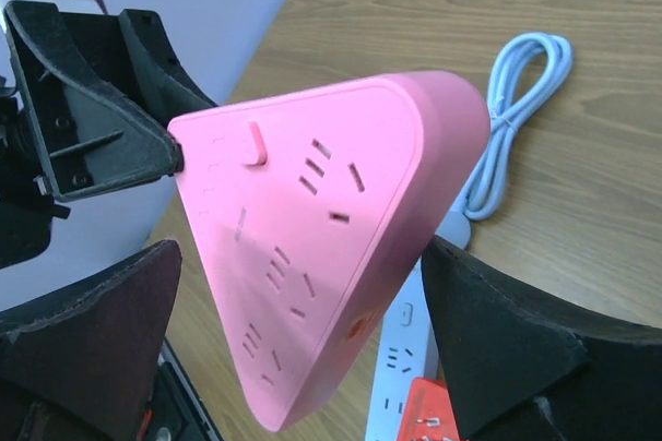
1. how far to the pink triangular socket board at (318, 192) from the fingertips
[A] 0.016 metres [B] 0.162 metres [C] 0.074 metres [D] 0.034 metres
[D]
